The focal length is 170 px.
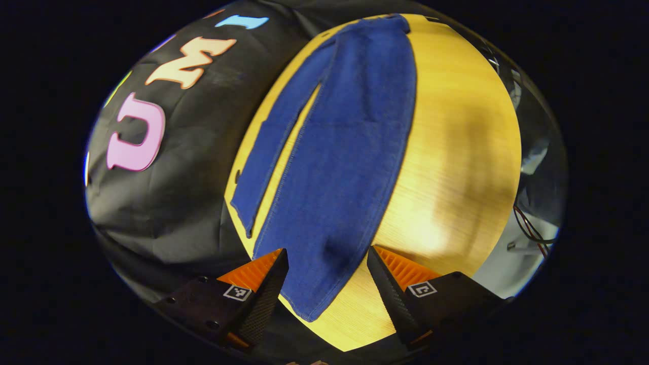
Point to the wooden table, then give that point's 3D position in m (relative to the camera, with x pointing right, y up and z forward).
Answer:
[456, 152], at (0.116, 0.034, 0.105)

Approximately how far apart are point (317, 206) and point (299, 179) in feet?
0.209

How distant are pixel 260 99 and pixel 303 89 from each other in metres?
0.409

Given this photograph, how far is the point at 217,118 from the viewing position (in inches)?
19.33

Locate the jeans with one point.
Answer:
(334,152)

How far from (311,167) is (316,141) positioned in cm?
4.7

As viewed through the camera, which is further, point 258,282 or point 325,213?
point 325,213

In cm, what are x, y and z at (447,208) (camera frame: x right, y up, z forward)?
(10.2, -2.1, 10.5)

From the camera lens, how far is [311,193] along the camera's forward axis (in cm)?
22.1

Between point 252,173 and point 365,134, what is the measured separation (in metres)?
0.327

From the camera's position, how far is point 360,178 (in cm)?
17.2

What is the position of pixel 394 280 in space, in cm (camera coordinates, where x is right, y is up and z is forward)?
(4.5, -6.8, 8.0)

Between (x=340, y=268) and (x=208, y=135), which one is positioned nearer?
(x=340, y=268)

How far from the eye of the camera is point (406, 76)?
5.56 inches

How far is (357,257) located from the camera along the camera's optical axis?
15.2 cm

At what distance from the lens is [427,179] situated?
12.3cm

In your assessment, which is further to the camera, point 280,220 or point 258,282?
point 280,220

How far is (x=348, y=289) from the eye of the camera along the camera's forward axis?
148 mm

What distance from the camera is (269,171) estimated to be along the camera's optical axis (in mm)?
328
